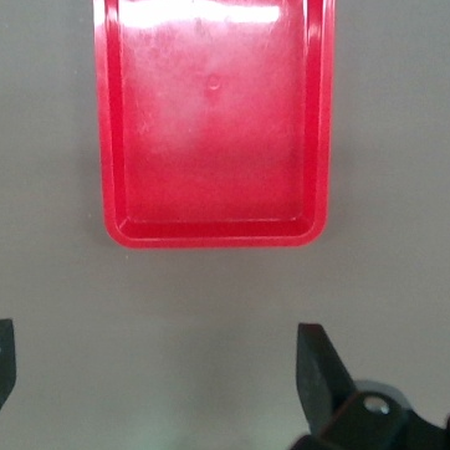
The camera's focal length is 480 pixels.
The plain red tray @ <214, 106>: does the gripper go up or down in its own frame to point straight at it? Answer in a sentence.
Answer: In the end effector's frame, pointing straight at the plain red tray @ <214, 106> requires the gripper to move up.
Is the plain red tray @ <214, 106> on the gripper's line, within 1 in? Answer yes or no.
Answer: No.
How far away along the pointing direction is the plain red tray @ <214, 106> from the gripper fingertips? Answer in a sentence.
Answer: Depth-wise, along the approach, the plain red tray @ <214, 106> lies in front of the fingers by 420 mm.
